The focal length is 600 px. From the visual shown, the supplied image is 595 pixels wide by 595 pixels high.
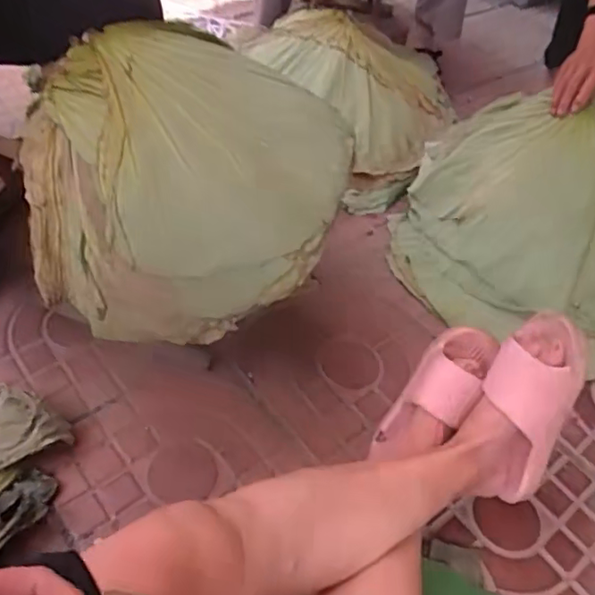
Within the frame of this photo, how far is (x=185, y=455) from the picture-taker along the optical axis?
848 mm

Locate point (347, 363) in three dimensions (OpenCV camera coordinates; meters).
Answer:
(0.083, 0.107, 0.981)

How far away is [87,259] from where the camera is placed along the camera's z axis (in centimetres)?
70.4

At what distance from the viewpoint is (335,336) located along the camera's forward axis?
1020 mm

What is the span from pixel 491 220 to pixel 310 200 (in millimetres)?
502

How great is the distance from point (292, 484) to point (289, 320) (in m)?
0.48

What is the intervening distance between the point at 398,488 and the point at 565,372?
0.728 ft

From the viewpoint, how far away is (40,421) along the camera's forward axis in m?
0.80

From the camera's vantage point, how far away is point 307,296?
1.06m

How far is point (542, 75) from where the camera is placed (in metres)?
1.97

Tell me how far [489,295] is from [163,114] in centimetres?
64.7

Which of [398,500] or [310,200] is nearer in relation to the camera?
[398,500]

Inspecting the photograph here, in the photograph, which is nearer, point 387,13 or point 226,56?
point 226,56

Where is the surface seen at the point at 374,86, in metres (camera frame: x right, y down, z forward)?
(0.199, -0.544, 1.545)

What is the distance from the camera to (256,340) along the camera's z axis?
3.281ft

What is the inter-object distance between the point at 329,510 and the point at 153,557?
0.627ft

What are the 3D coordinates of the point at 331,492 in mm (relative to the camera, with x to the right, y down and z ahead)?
(33, 191, 587)

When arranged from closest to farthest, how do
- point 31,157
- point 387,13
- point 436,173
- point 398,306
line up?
point 31,157 < point 398,306 < point 436,173 < point 387,13

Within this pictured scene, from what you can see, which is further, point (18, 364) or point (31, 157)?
point (18, 364)

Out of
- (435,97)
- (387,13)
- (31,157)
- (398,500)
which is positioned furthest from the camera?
(387,13)

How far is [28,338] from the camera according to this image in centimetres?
99.9

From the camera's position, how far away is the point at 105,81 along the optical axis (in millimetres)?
770

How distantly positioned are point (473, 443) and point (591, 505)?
28.7cm
